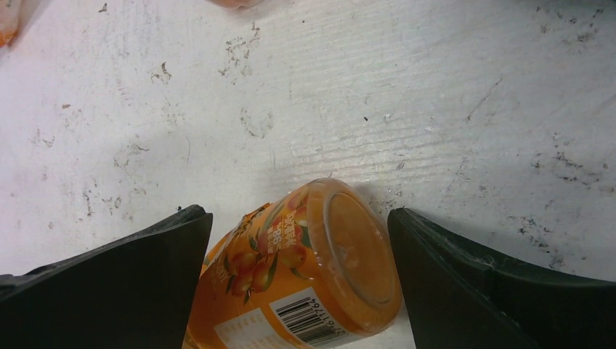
From the gripper, is the orange label toward the right or left edge of the image?
Answer: Left
Would the white sticker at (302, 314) be too far away for the gripper fingertips to reach if they can move at most 0.03 meters in a straight line?
Answer: Yes
Is the orange-labelled bottle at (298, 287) past the 0.03 meters mark from the gripper's fingertips when measured in a straight line?
Answer: Yes
